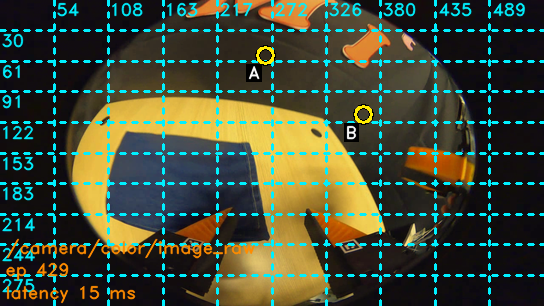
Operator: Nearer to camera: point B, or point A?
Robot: point A
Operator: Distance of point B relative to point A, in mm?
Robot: about 622 millimetres
